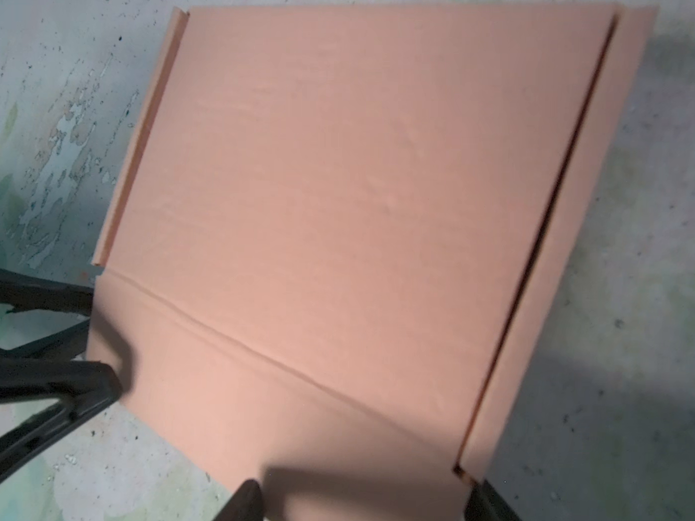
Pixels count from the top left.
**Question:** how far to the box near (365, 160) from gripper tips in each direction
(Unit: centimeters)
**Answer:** right 0.3 cm, up 7.9 cm, forward 3.4 cm

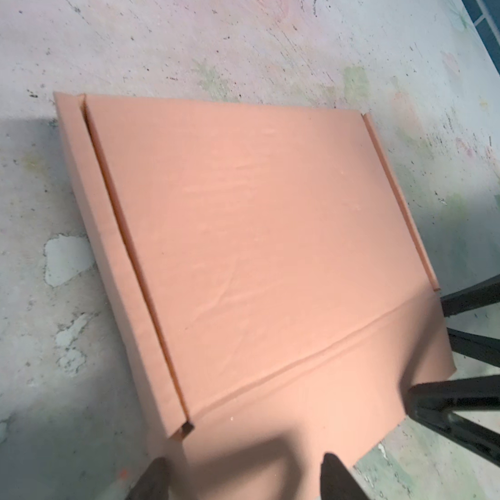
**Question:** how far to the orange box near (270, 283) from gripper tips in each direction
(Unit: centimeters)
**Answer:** right 1.2 cm, up 4.0 cm, forward 4.1 cm

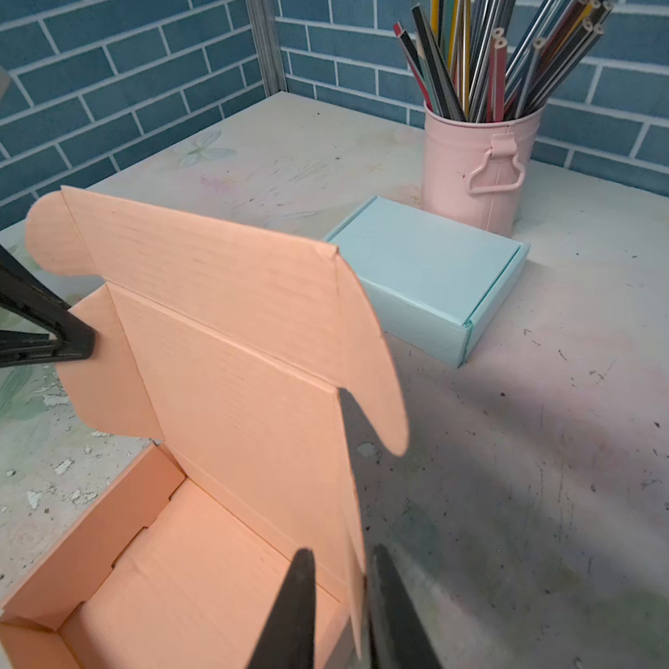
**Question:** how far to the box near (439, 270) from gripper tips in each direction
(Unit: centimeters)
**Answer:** right 8.7 cm, up 0.5 cm, forward 23.3 cm

